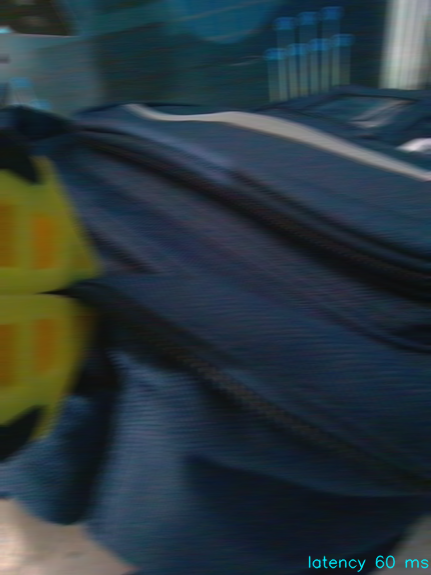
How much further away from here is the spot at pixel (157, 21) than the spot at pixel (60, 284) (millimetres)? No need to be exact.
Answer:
approx. 494 millimetres
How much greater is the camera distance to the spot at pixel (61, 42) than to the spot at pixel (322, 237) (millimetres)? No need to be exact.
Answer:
approx. 481 millimetres
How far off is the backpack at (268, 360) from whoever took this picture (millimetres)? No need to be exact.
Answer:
approx. 69 millimetres
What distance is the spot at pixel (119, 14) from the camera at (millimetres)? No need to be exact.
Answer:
approx. 558 millimetres
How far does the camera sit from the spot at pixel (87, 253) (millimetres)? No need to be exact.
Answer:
approx. 82 millimetres
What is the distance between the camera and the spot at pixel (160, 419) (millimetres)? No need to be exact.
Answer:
approx. 80 millimetres
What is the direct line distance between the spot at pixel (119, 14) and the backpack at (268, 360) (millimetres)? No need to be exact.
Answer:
approx. 686 millimetres
